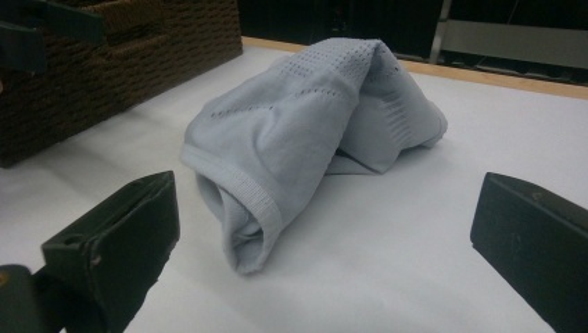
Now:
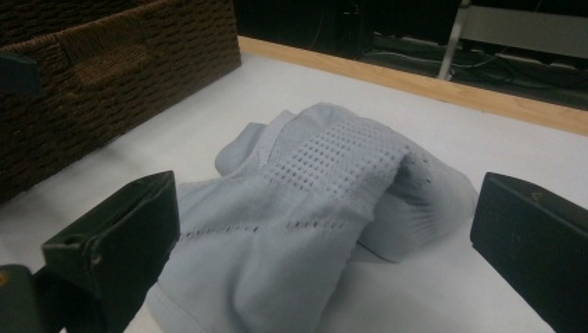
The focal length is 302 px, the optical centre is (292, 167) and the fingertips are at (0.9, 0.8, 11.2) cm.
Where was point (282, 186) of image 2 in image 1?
[290, 75]
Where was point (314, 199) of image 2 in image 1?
[314, 75]
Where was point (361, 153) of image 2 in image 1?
[347, 46]
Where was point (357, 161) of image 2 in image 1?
[344, 50]
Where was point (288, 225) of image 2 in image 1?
[296, 94]
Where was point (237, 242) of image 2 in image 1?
[257, 114]
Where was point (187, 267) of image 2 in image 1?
[221, 131]
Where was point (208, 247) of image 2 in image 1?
[235, 120]
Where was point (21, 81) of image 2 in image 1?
[89, 32]
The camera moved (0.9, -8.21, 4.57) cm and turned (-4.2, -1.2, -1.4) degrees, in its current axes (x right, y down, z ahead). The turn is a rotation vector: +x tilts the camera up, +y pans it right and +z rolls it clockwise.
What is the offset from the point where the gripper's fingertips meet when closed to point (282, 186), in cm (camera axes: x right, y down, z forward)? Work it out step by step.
Same point in image 1: (290, 75)
Lens distortion: small
Without the rotation = (290, 75) rotated by (4.2, 1.2, 1.4) degrees = (299, 50)
Disparity in y = 50 - 186 = -136 px
Pixels from centre = 50 - 167 = -117 px
Depth = (focal length * move down - pixels from centre * move ahead) / disparity = (302 * (-8.21) - (-117) * 4.57) / (-136) = (-2479.42 - (-534.69)) / (-136) = -1944.73 / (-136) = 14.3 cm
Right of the camera = (x - centre x) * depth / focal length = (282 - 292) * 14.3 / 302 = -0.5 cm
Down from the camera = (y - centre y) * depth / focal length = (186 - 167) * 14.3 / 302 = 0.9 cm
Offset = (right, down, depth) - fingertips = (-0.5, 0.9, 14.3) - (0.9, 0.8, 11.2) = (-1.4, 0.1, 3.1) cm
Would the fingertips close on that exact spot? no
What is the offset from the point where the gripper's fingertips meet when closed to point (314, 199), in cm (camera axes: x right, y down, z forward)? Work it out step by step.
Same point in image 1: (314, 75)
Lens distortion: small
Without the rotation = (314, 75) rotated by (4.2, 1.2, 1.4) degrees = (324, 51)
Disparity in y = 51 - 199 = -148 px
Pixels from centre = 51 - 167 = -116 px
Depth = (focal length * move down - pixels from centre * move ahead) / disparity = (302 * (-8.21) - (-116) * 4.57) / (-148) = (-2479.42 - (-530.12)) / (-148) = -1949.3 / (-148) = 13.2 cm
Right of the camera = (x - centre x) * depth / focal length = (314 - 292) * 13.2 / 302 = 1.0 cm
Down from the camera = (y - centre y) * depth / focal length = (199 - 167) * 13.2 / 302 = 1.4 cm
Offset = (right, down, depth) - fingertips = (1.0, 1.4, 13.2) - (0.9, 0.8, 11.2) = (0.1, 0.6, 2.0) cm
Would the fingertips close on that exact spot? no
